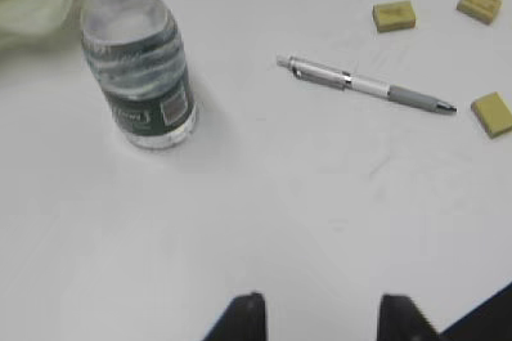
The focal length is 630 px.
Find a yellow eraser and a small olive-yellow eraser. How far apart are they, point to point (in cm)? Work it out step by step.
Yellow eraser: at (492, 110), depth ≈ 49.5 cm
Small olive-yellow eraser: at (477, 4), depth ≈ 53.5 cm
Difference across the image ≈ 9.2 cm
Depth difference = 53.5 - 49.5 = 4.0 cm
Distance = √(difference across the image² + depth difference²) = √(9.2² + 4.0²) = 10.0 cm
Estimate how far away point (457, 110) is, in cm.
50.5
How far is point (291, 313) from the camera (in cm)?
43.2
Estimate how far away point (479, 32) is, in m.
0.538
